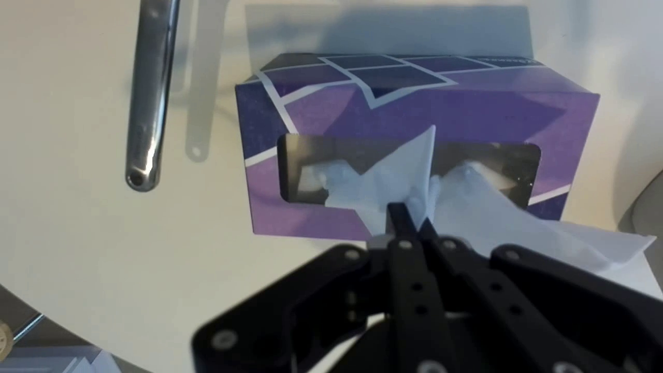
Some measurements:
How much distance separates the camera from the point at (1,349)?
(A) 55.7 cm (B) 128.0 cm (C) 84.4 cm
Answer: (C)
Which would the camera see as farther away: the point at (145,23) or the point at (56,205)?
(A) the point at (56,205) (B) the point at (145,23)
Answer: (A)
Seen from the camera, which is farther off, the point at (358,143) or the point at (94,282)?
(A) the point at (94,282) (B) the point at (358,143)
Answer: (A)
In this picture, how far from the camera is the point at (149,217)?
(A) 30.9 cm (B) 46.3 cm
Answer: (B)
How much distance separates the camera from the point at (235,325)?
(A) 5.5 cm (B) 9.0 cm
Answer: (B)
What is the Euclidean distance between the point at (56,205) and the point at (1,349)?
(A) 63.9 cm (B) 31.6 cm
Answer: (A)
